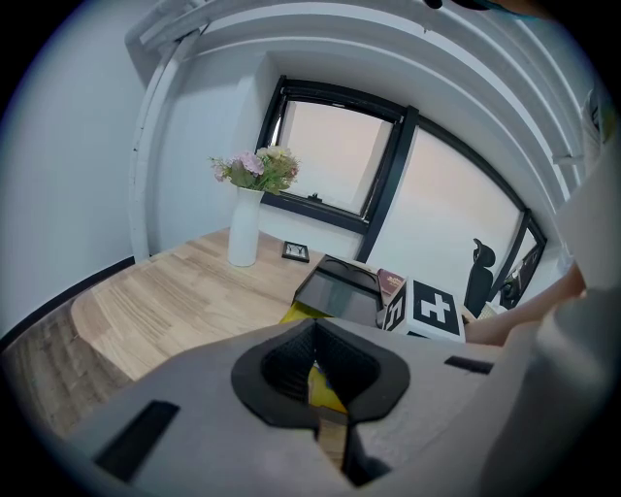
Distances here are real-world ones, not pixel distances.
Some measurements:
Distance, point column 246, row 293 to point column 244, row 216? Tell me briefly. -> ~20.6 cm
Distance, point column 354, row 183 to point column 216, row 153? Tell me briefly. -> ~93.5 cm
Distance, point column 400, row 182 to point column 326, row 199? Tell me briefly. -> ~55.9 cm
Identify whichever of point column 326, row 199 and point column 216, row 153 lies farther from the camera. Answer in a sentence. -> Point column 326, row 199 is the more distant one.
